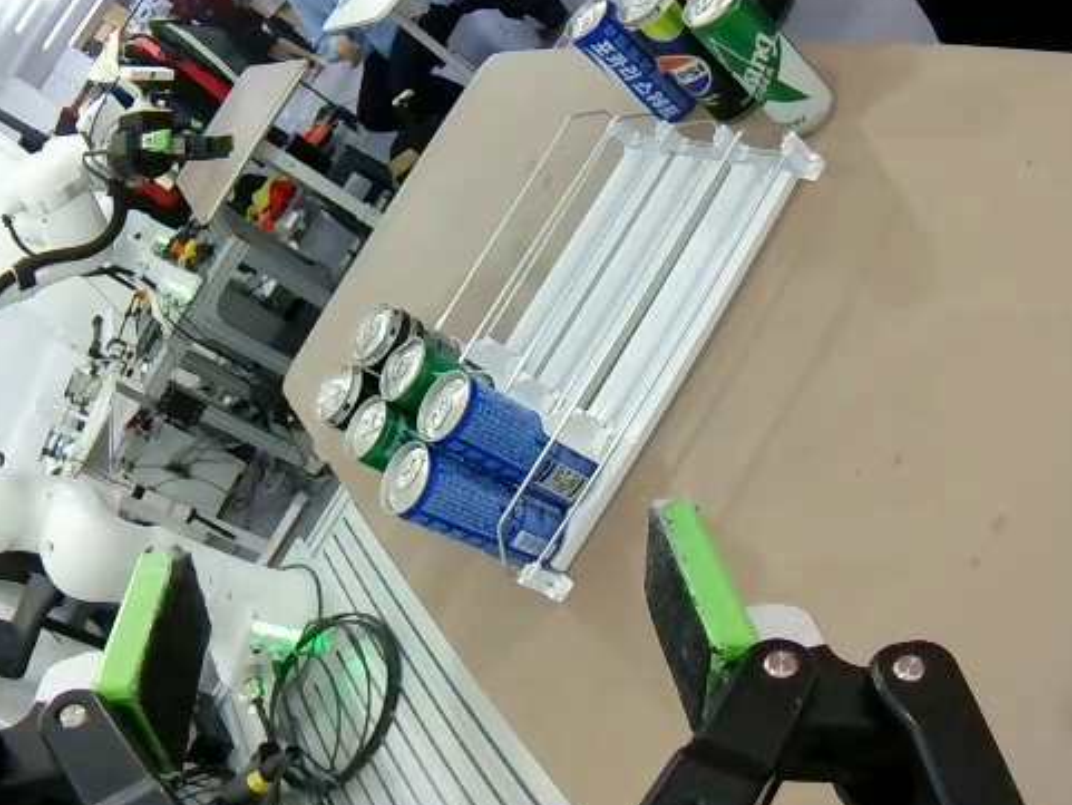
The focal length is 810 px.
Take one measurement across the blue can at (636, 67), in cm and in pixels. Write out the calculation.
Real size ≈ 13.7 cm
Edges: (578, 9), (684, 115)
Size in the image = √((684 − 578)² + (115 − 9)²) = 150 px
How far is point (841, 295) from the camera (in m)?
0.501
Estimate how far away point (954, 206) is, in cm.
45.9
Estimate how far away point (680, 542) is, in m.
0.124
